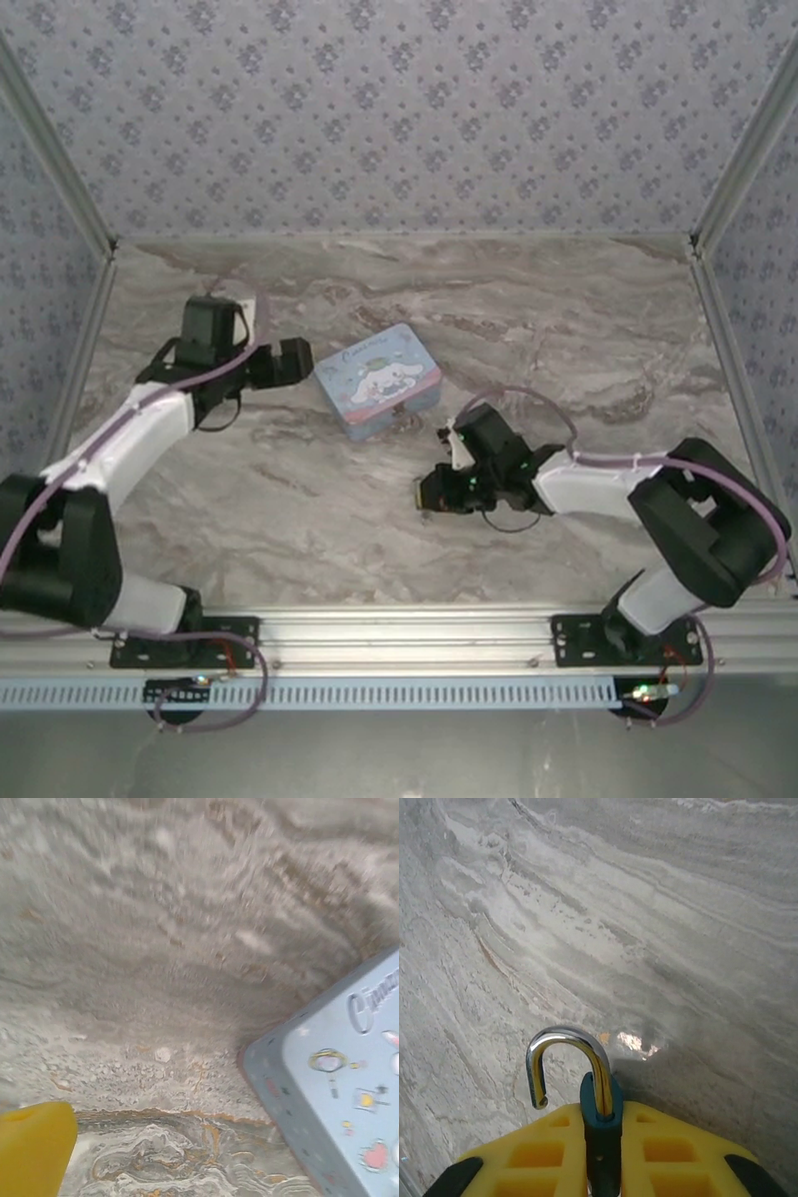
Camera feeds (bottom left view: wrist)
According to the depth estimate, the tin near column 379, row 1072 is 7.1 inches from the camera.
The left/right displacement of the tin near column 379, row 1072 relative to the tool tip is 3.1 inches right.
